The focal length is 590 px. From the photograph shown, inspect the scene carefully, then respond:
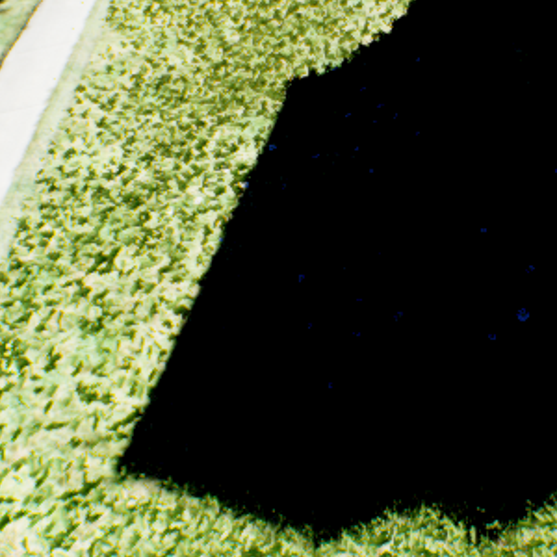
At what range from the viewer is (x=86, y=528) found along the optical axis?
5.13 m

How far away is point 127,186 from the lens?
7427 millimetres

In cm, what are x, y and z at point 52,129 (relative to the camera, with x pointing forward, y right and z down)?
(874, -301, -215)

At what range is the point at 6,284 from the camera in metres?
7.09

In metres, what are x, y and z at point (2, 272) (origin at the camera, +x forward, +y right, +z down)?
(7.21, -2.83, -0.18)

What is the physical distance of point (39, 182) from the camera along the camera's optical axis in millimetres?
8086

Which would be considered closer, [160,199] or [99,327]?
[99,327]

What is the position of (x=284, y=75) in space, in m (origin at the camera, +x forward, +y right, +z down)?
(7.88, 0.10, -2.79)

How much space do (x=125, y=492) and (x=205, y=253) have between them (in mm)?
2181

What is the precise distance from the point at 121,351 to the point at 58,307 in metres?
1.07

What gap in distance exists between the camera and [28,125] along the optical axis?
890cm

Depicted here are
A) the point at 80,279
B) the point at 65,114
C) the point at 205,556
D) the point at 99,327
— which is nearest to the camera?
the point at 205,556

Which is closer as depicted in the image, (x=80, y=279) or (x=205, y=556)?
(x=205, y=556)

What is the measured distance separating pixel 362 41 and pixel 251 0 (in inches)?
120

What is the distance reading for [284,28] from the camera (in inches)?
342

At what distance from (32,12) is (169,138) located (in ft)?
19.0

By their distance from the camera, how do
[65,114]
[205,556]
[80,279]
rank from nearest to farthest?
[205,556] < [80,279] < [65,114]

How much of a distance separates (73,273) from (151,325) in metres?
1.36

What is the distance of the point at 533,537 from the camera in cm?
347

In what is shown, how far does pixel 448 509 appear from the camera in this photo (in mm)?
3954

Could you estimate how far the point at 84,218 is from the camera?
7314mm

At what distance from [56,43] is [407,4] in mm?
6089
